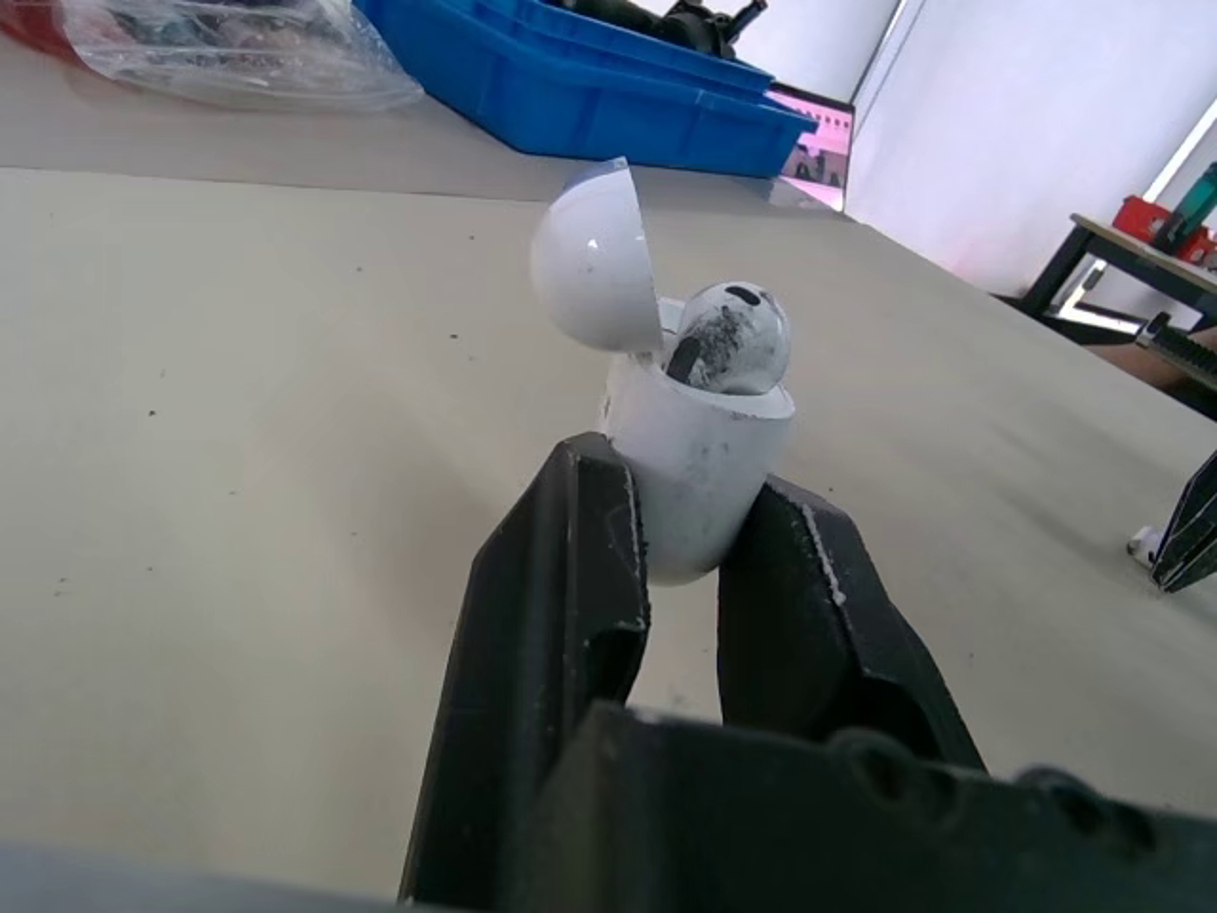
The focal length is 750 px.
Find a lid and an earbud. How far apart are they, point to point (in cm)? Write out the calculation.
Lid: pixel (594, 280), depth ~ 7.3 cm
Earbud: pixel (733, 337), depth ~ 7.6 cm
Gap across the image ~ 1.5 cm
Depth gap = 7.6 - 7.3 = 0.3 cm
Total distance = sqrt(gap across the image**2 + depth gap**2) = sqrt(1.5**2 + 0.3**2) = 1.5 cm
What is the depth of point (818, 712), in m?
0.066
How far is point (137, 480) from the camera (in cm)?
16.1
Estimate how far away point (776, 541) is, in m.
0.081
